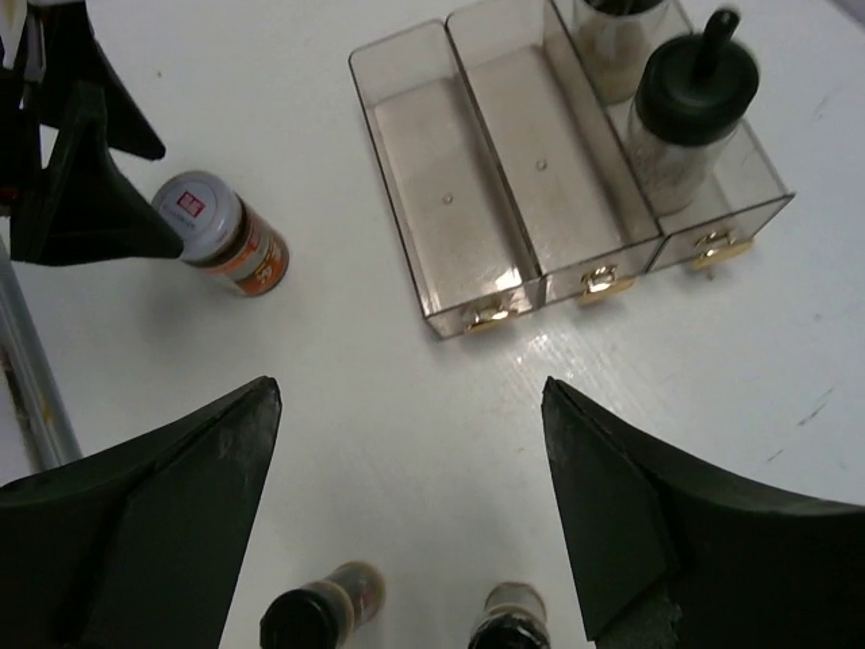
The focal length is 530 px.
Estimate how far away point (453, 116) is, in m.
0.445
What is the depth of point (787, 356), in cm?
35.5
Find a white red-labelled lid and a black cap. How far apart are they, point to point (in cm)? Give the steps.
White red-labelled lid: pixel (196, 203), depth ≈ 35.1 cm
Black cap: pixel (700, 77), depth ≈ 29.3 cm
Difference in the image plane ≈ 31.3 cm
Depth difference = 35.1 - 29.3 = 5.8 cm
Total distance = √(difference in the image plane² + depth difference²) = √(31.3² + 5.8²) = 31.8 cm
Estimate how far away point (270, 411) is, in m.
0.143
